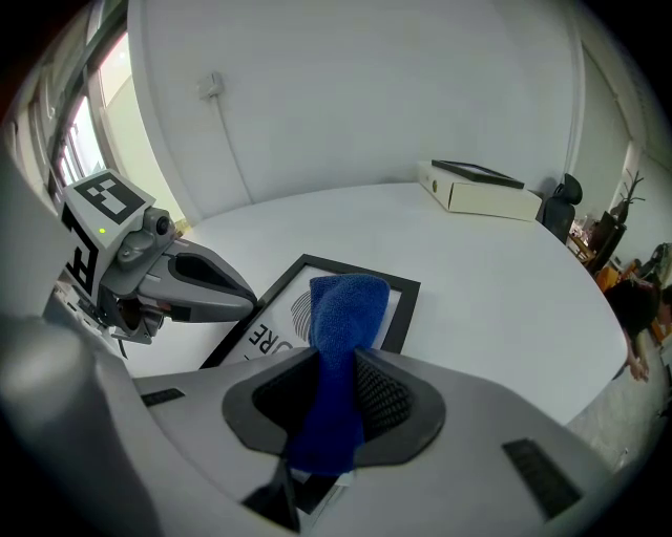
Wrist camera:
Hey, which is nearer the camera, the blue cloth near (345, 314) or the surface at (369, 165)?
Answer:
The blue cloth near (345, 314)
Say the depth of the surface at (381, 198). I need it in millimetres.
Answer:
Approximately 363 mm
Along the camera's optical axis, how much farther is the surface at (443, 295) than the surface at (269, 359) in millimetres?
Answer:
Approximately 67 mm
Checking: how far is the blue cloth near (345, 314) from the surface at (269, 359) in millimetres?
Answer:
Approximately 59 mm
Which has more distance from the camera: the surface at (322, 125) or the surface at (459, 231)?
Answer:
The surface at (322, 125)
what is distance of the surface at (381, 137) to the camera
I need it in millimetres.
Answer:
Approximately 436 mm
